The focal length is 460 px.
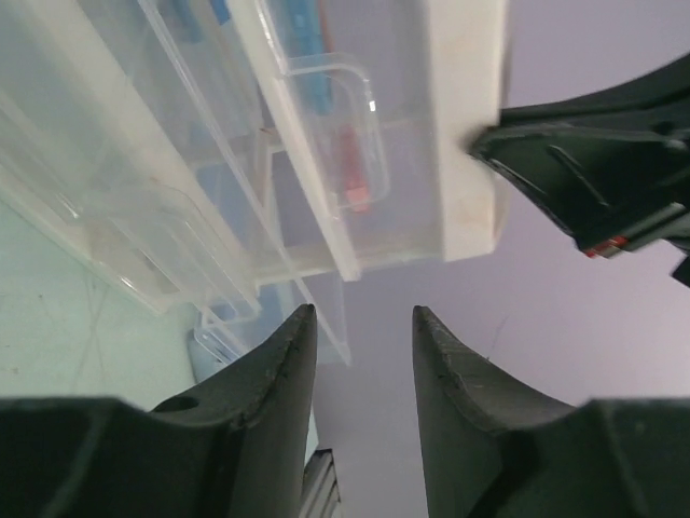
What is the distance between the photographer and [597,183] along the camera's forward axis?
22.0cm

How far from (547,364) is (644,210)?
1.719 ft

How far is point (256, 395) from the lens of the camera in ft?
0.26

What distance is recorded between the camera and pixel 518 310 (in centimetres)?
68.8

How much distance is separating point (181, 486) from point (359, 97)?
19.2 cm

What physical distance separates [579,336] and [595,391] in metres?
0.09

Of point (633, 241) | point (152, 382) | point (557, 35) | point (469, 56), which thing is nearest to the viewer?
point (469, 56)

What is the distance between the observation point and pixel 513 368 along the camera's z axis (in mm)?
686

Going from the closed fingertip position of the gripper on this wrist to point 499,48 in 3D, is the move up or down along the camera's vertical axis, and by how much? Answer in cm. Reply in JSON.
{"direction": "up", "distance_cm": 10.5}

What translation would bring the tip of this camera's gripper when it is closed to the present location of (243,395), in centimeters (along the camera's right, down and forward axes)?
(-2.5, 0.5, -6.9)

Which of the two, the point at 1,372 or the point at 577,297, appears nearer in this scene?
the point at 1,372

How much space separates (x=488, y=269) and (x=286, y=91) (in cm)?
56.4

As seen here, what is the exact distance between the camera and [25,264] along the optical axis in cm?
22.2

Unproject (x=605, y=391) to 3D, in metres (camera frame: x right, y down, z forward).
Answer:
(0.388, 0.197, 0.664)

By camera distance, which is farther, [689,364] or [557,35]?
[557,35]

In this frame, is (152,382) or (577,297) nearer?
(152,382)

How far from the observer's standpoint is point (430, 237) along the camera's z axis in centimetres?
29.1

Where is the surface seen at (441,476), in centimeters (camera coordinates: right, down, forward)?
(1.8, 4.1, 8.7)

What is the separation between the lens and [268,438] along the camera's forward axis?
73 millimetres

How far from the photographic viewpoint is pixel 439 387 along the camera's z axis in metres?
0.09

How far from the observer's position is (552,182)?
22.4 cm

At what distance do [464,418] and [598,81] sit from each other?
0.78m

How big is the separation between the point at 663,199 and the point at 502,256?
495 millimetres

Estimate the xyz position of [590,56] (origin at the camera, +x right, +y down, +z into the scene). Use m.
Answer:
(0.378, -0.311, 0.688)

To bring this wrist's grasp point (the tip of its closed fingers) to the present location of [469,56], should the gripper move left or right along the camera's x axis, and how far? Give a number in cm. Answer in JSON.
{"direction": "right", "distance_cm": 4.4}

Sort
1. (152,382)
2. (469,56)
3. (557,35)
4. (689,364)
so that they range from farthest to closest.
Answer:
(557,35) > (689,364) > (152,382) > (469,56)

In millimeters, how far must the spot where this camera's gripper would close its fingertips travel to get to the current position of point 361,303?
576
